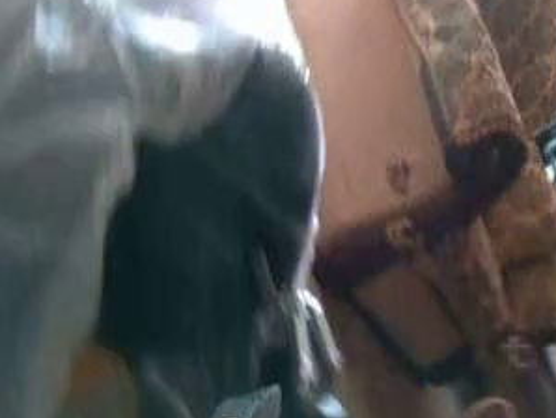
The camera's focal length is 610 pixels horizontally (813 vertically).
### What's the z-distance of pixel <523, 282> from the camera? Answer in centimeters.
approx. 212.7 cm

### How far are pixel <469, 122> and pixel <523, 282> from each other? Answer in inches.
approx. 35.7 in

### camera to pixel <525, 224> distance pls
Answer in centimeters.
approx. 211.9 cm

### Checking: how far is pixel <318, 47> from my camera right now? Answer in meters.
approx. 1.936 m

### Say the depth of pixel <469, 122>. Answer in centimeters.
approx. 142.3 cm

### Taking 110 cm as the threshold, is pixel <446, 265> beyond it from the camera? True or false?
true

